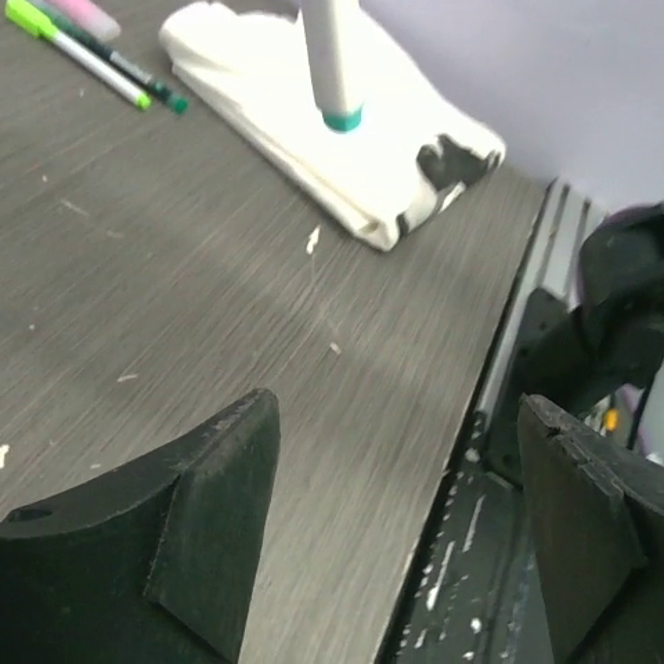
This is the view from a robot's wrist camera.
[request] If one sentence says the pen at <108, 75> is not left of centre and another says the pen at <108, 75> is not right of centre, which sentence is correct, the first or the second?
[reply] the second
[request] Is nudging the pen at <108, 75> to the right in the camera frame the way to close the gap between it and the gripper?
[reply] yes
